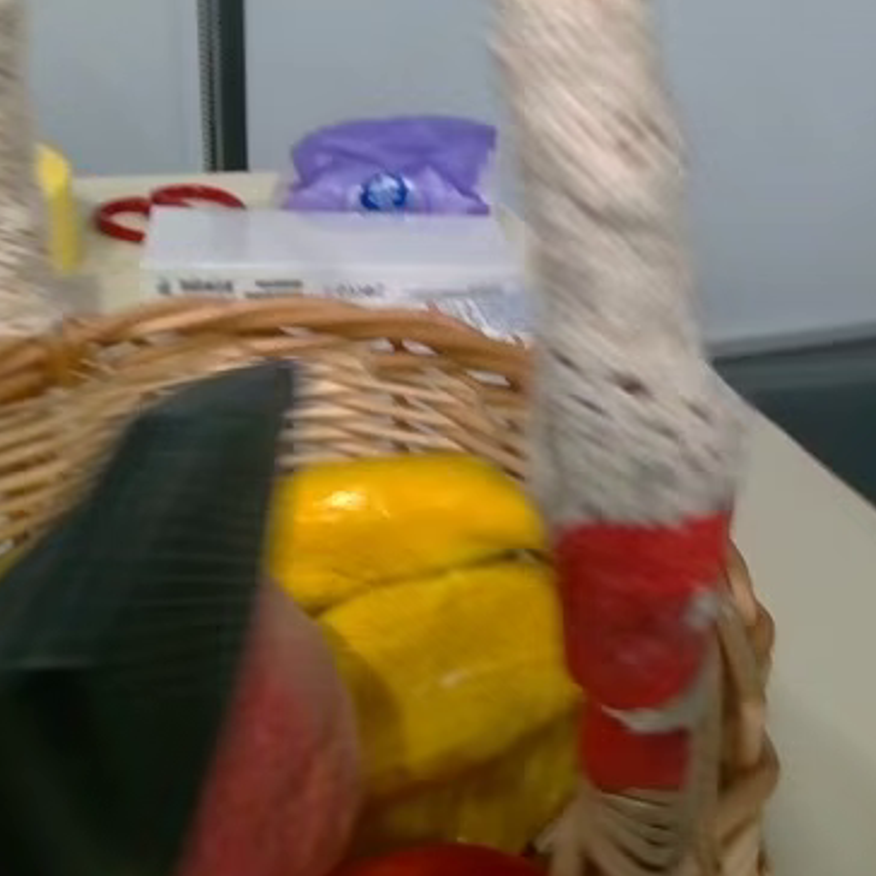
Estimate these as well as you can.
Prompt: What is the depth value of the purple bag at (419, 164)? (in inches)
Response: ~22.5 inches

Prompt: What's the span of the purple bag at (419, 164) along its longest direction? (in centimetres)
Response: ~11.4 centimetres

